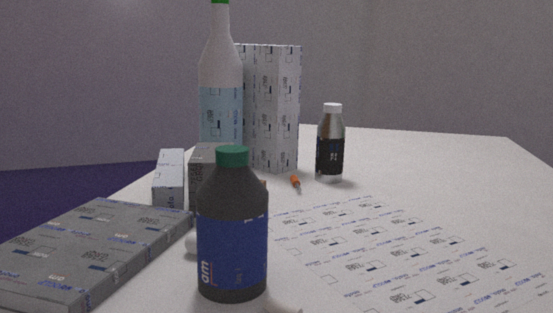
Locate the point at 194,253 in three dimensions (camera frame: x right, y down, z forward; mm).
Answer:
(-89, 105, 462)

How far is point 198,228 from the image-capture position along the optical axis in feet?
1.240

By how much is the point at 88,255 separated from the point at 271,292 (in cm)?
18.2

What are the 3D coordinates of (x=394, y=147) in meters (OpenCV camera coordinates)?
(0.270, -0.021, 0.975)

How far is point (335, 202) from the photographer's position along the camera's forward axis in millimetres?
630

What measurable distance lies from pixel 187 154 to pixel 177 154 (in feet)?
0.559

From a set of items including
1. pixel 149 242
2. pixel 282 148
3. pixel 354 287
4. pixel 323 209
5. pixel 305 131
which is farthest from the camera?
pixel 305 131

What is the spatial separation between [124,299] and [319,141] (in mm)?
410

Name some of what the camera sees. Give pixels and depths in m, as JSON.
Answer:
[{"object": "bottle", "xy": [330, 146], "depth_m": 0.693}, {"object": "box", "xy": [271, 105], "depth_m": 0.728}, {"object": "plug", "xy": [283, 309], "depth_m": 0.358}]

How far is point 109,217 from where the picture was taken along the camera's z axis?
50.7cm

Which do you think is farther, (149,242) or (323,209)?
(323,209)

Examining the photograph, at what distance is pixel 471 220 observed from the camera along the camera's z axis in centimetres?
57.8

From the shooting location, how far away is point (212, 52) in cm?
70.3

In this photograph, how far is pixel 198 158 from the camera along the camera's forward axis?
1.835 ft

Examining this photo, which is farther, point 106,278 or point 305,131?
point 305,131

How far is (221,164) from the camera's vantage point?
36.8cm

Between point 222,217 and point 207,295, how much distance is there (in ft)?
0.266

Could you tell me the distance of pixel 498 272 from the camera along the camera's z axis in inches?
17.50
